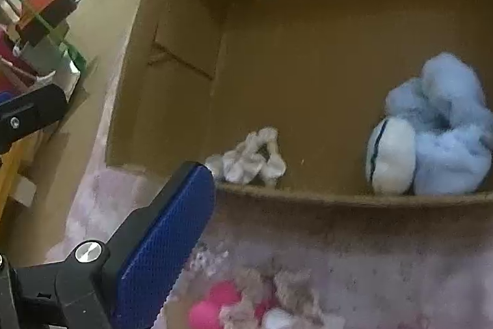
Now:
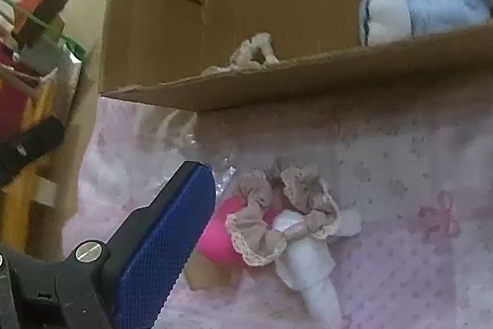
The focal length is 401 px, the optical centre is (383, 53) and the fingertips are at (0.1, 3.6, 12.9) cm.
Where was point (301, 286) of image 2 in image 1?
out of view
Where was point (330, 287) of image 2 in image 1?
out of view
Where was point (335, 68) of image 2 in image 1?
[338, 205]
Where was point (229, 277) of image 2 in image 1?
out of view
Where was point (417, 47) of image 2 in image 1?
[417, 204]
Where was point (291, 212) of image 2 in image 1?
[281, 310]
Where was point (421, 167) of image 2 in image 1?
[406, 289]
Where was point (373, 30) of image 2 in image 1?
[379, 169]
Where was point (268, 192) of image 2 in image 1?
[261, 288]
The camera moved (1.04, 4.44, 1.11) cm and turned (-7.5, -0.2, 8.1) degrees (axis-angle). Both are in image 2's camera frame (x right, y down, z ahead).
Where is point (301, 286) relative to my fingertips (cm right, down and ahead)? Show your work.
Same point in image 1: out of view, so can't triangulate
Depth: about 17.3 cm
Right of the camera: about -4.1 cm
Down from the camera: about 11.6 cm
Offset = (right, down, depth) - fingertips = (-4.1, 11.6, 17.3) - (0.1, 3.6, 12.9) = (-4.2, 8.0, 4.4) cm
Between the fingers? no
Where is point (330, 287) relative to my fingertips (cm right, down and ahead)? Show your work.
Same point in image 1: out of view, so can't triangulate
Depth: about 17.9 cm
Right of the camera: about -2.8 cm
Down from the camera: about 12.0 cm
Offset = (right, down, depth) - fingertips = (-2.8, 12.0, 17.9) - (0.1, 3.6, 12.9) = (-2.9, 8.4, 5.0) cm
Between the fingers? no
